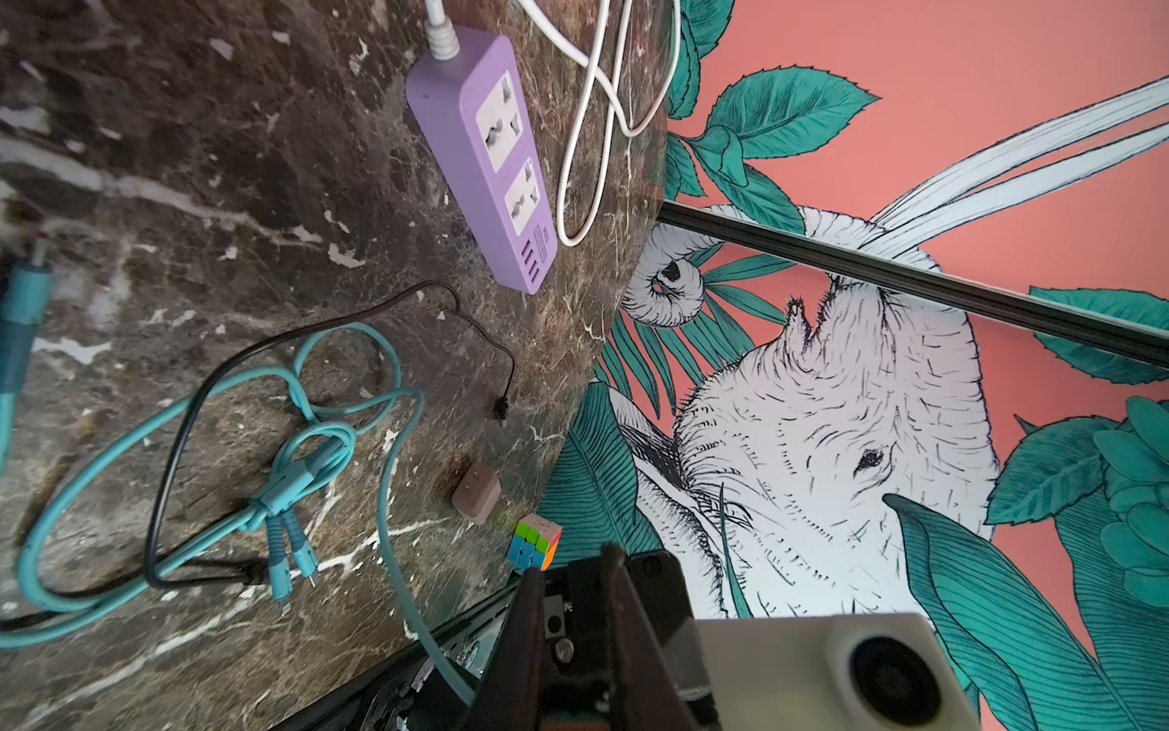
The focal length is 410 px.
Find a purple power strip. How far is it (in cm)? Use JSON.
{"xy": [464, 95], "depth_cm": 18.4}
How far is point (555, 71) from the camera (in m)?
0.302
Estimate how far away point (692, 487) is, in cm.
72.4
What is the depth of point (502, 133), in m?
0.219
